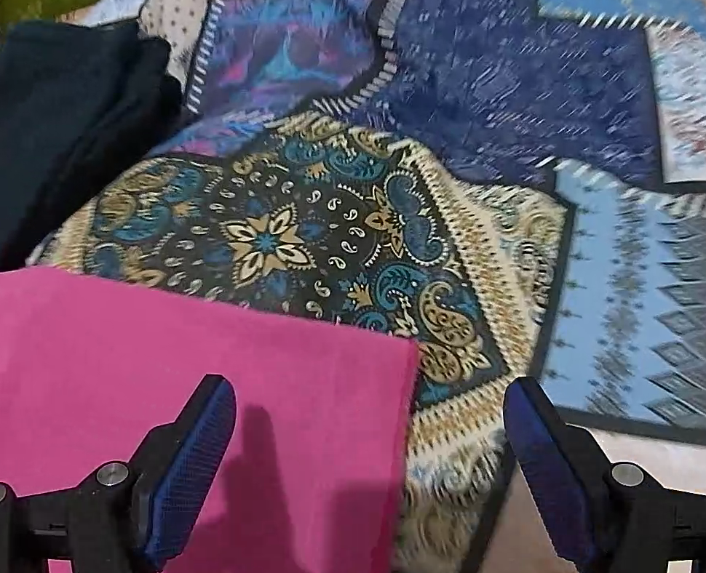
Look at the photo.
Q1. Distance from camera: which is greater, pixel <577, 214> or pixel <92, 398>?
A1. Pixel <577, 214>.

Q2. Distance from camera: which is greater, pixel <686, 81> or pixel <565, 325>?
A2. Pixel <686, 81>.

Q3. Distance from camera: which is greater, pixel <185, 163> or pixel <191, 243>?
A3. Pixel <185, 163>.

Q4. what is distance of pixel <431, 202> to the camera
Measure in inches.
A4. Approximately 7.8 in.

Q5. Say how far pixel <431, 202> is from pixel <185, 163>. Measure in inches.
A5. Approximately 4.7 in.

